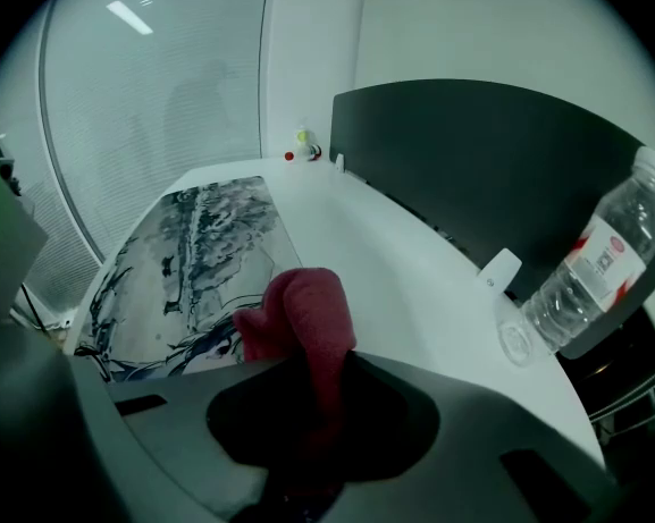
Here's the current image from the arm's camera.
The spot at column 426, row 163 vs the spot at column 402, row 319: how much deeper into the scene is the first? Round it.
10 cm
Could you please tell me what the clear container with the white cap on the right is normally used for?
Holding drinks
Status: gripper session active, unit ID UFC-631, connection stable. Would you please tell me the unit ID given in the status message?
The unit ID is UFC-631.
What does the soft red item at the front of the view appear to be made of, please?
Fabric
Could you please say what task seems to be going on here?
The gripper seems to be handling a red cloth over a white table, perhaps to move it or wipe the surface.
